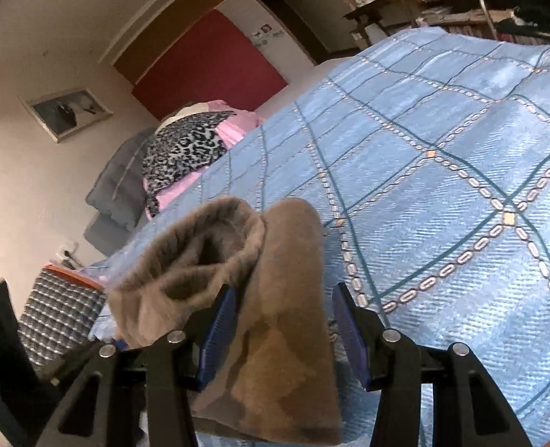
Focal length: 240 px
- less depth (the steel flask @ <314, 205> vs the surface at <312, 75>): can't see any steel flask
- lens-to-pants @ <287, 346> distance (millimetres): 129
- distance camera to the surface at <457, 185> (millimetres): 163
